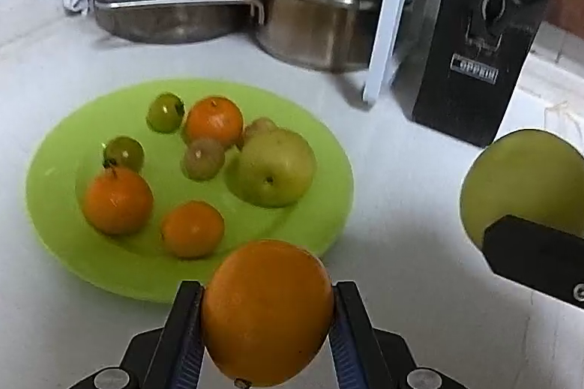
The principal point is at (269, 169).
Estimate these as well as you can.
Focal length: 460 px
Using the camera axes x right, y down, z forward, what are the x, y, z coordinates of the green apple in inches? Answer: 0.2, -0.2, 10.9
